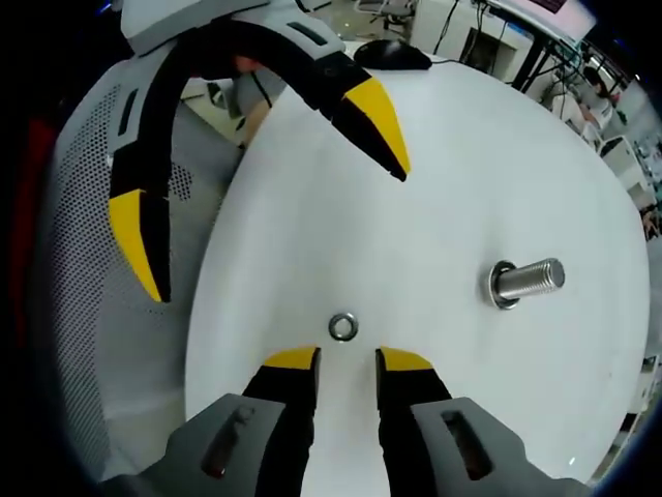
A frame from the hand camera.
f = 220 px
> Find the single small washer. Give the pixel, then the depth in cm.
[341, 327], 13.9 centimeters
